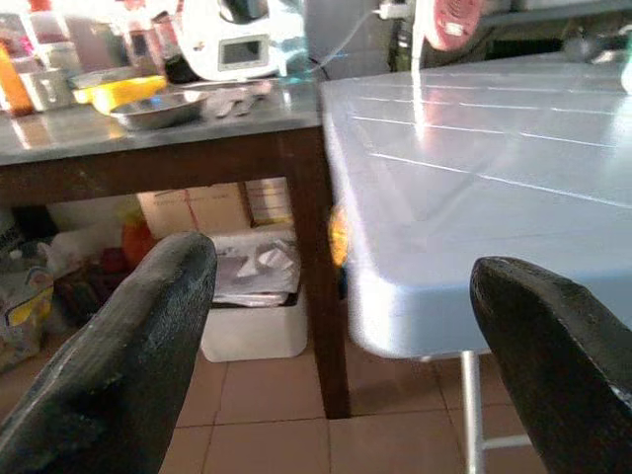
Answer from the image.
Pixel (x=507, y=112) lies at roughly 440 millimeters from the camera.
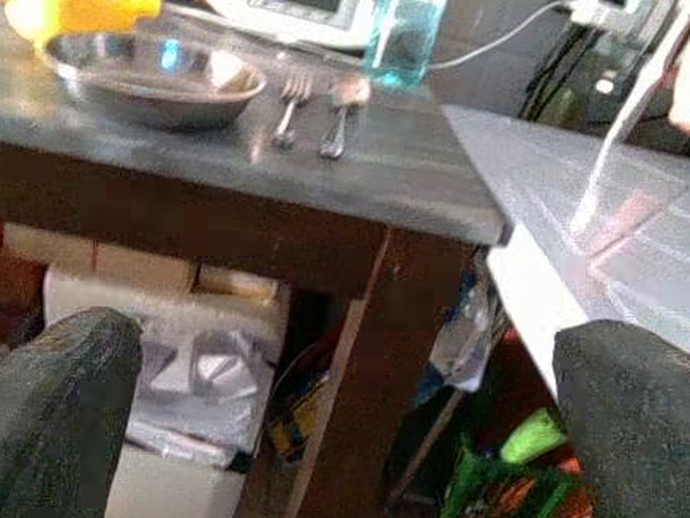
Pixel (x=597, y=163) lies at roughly 630 millimeters from the camera.
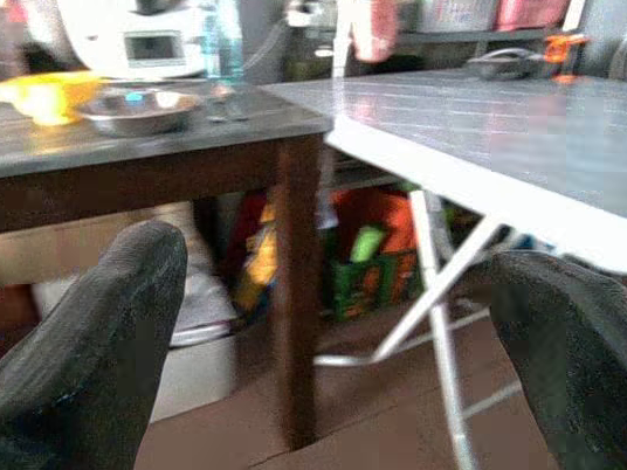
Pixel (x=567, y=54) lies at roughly 1024 millimeters from the camera.
